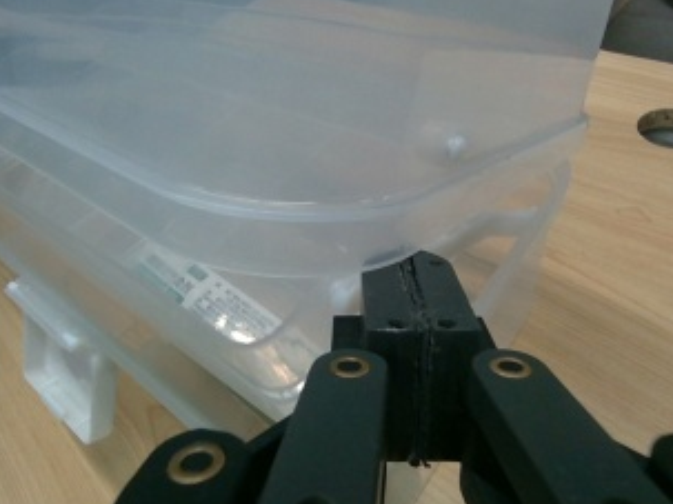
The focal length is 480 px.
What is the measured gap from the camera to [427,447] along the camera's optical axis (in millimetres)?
83

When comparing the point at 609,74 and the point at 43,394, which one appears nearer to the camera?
the point at 43,394

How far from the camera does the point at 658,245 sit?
0.923ft

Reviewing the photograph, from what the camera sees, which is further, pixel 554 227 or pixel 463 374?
pixel 554 227

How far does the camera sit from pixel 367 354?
7.6 centimetres

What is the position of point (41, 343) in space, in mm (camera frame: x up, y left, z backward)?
(-46, 148, -247)

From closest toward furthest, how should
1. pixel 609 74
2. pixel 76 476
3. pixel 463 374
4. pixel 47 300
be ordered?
pixel 463 374
pixel 47 300
pixel 76 476
pixel 609 74

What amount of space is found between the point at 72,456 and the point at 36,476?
20 mm

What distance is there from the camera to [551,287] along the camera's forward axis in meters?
0.278

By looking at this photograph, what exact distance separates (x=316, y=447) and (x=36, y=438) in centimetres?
29.7

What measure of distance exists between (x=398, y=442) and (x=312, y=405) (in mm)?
27

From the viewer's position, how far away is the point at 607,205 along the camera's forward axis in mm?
309

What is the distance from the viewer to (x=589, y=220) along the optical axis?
0.997ft

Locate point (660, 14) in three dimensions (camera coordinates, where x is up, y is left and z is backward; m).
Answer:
(0.761, -1.039, -1.492)

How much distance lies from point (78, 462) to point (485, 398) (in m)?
0.277

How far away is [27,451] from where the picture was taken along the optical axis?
0.280 m

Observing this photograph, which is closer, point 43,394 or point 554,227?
point 43,394

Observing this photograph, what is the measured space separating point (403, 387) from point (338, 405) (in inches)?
0.86

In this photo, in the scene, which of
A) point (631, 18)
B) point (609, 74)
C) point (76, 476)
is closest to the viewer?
point (76, 476)

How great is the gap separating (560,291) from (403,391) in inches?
8.91

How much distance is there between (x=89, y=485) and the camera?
25.9 centimetres

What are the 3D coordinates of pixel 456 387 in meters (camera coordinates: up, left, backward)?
(-0.023, -0.021, -0.081)

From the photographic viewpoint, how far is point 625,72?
1.307 ft
